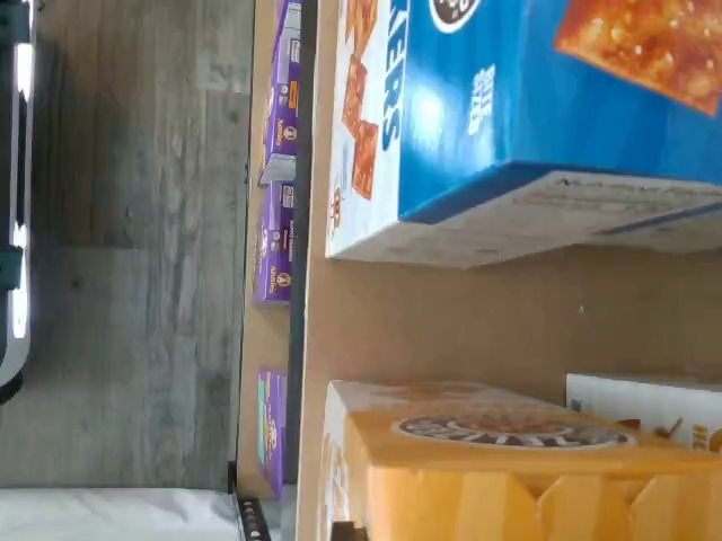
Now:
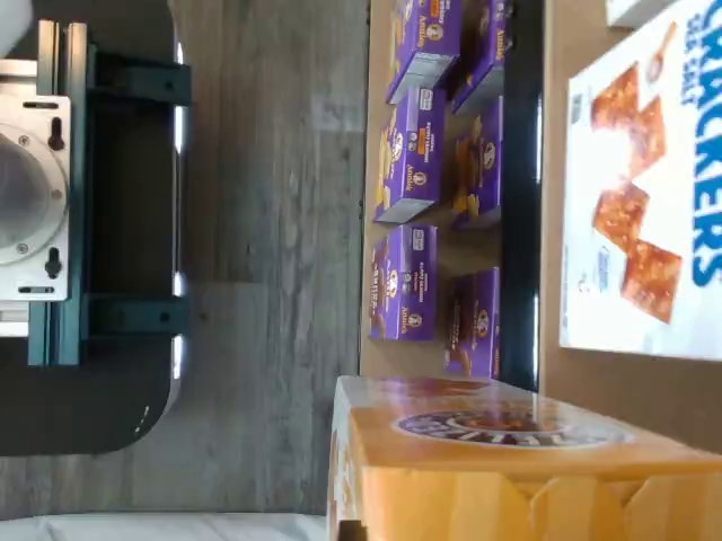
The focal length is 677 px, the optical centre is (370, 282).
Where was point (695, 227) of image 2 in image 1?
[386, 89]
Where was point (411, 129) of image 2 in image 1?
[282, 81]
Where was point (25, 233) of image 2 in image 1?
out of view
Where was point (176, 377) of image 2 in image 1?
[19, 335]
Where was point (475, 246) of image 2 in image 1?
hidden
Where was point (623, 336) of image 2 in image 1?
[352, 228]
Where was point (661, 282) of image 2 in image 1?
[368, 158]
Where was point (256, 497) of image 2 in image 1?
[134, 472]
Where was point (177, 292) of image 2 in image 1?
[16, 243]
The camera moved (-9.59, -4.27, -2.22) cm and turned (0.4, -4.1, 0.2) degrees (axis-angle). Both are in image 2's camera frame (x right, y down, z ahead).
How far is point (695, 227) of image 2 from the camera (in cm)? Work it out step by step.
Same point in image 1: (386, 89)
Lens distortion: small
Corrected for the turn = (386, 89) rotated by (-0.4, 4.1, -0.2) degrees = (434, 93)
Disparity in x = 434 - 695 = -261 px
Pixels from centre = 434 - 370 = 64 px
Depth = (focal length × move right - pixels from centre × move ahead) / disparity = (677 × (-9.59) - 64 × (-2.22)) / (-261) = (-6492.43 - (-142.08)) / (-261) = -6350.35 / (-261) = 24.3 cm
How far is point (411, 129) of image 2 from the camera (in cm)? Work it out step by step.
Same point in image 1: (282, 81)
Lens distortion: small
Corrected for the turn = (282, 81) rotated by (-0.4, 4.1, -0.2) degrees = (330, 88)
Disparity in x = 330 - 411 = -81 px
Pixels from centre = 330 - 370 = -40 px
Depth = (focal length × move right - pixels from centre × move ahead) / disparity = (677 × (-9.59) - (-40) × (-2.22)) / (-81) = (-6492.43 - 88.8) / (-81) = -6581.23 / (-81) = 81.2 cm
